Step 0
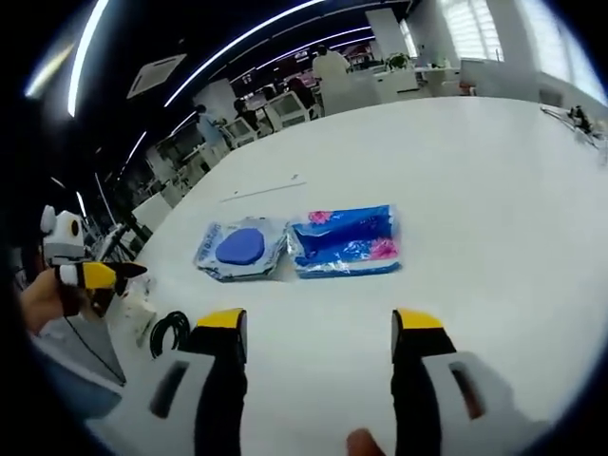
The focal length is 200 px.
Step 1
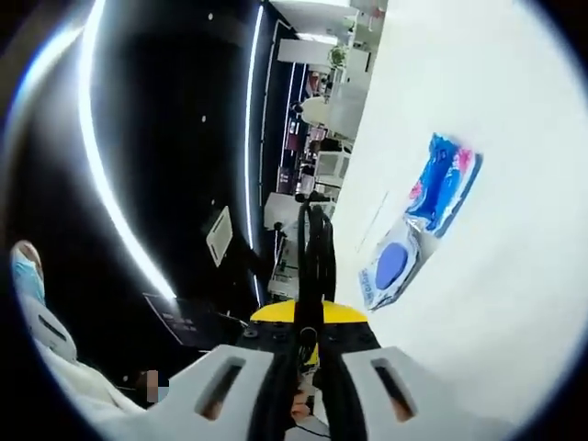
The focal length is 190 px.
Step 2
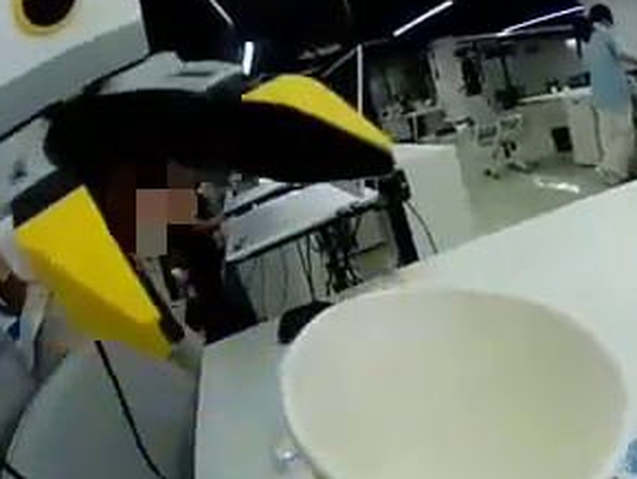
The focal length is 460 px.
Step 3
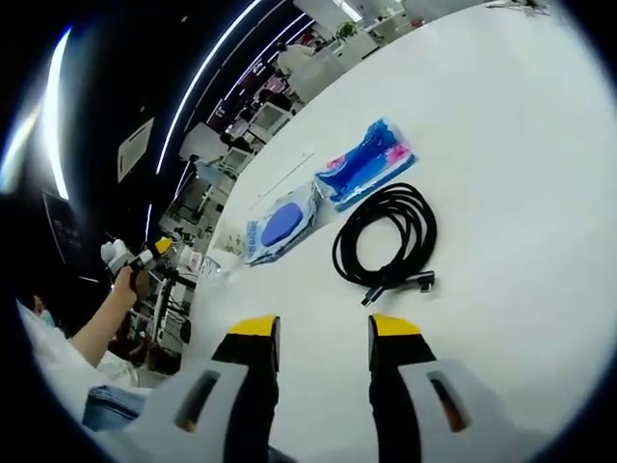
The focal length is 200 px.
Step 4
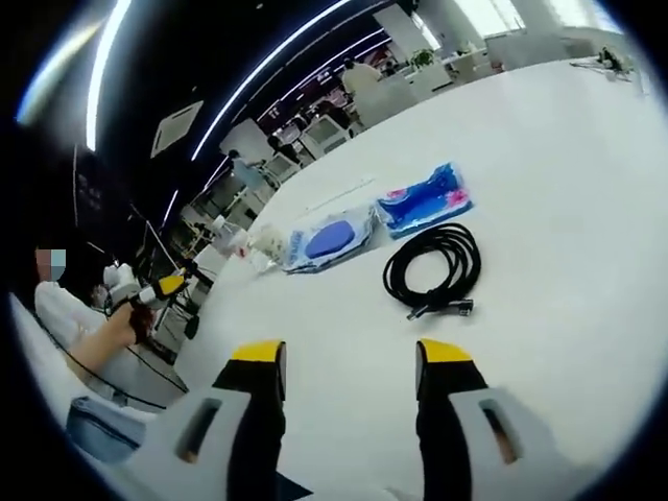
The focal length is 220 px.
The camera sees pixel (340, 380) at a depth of 20 centimeters.
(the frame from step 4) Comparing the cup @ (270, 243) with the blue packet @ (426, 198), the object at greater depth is the cup.
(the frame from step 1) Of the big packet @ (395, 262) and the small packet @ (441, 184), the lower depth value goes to the small packet.
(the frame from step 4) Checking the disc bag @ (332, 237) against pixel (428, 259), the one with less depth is pixel (428, 259).
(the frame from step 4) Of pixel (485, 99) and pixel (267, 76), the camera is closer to pixel (485, 99).
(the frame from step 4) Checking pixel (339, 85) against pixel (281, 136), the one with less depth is pixel (339, 85).
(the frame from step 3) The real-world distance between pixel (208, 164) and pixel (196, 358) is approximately 363 centimeters.
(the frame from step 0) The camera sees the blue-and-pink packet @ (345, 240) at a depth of 24 centimeters.
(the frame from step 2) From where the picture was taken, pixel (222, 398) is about 58 centimeters away.
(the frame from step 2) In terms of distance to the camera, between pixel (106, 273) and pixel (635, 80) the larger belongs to pixel (635, 80).
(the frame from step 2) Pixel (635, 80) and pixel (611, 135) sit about 52 centimeters from each other.
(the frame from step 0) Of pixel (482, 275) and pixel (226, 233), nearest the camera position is pixel (482, 275).
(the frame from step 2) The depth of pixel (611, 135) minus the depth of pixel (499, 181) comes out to -117 centimeters.
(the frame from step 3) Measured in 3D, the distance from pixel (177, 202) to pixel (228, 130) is 282 centimeters.
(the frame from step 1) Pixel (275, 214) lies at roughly 594 centimeters from the camera.
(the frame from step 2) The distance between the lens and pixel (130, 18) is 16 centimeters.
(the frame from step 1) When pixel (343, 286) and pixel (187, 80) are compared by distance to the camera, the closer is pixel (343, 286).
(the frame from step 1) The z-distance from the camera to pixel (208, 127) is 263 centimeters.
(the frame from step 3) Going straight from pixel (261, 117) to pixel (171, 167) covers 378 centimeters.
